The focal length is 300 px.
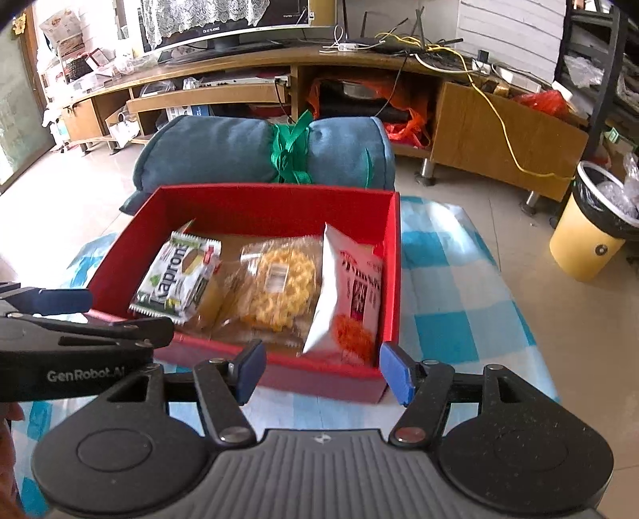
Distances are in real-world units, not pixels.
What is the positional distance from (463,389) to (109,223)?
3.553 feet

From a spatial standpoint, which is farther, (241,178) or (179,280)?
(241,178)

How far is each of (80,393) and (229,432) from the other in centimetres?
6.5

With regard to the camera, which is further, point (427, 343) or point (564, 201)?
point (564, 201)

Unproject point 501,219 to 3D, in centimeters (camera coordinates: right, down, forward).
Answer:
(54.4, -17.6, 77.5)

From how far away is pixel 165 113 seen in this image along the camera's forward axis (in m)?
0.936

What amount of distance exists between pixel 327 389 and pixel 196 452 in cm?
16.5

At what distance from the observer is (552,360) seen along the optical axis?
495mm

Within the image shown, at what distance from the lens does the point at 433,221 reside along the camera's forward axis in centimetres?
34.2

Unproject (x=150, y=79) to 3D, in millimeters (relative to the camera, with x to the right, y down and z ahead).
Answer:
(-572, -662, 704)

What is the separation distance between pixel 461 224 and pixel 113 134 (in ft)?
4.534

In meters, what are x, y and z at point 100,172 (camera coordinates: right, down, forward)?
(-1.070, -0.507, 1.074)

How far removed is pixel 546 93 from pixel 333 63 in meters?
0.545

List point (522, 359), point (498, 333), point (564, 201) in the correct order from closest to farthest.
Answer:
point (522, 359) < point (498, 333) < point (564, 201)

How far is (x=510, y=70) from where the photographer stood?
1.902ft

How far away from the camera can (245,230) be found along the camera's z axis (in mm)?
334

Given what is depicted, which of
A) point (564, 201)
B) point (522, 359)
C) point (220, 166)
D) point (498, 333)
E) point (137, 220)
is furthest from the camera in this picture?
point (564, 201)

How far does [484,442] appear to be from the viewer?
0.048 meters

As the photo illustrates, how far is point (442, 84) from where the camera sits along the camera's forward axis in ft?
1.926

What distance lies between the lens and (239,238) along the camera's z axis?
338 millimetres

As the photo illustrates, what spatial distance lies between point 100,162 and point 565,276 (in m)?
2.016

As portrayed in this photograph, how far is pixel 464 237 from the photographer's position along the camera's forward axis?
0.316m

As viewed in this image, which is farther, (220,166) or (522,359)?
(220,166)
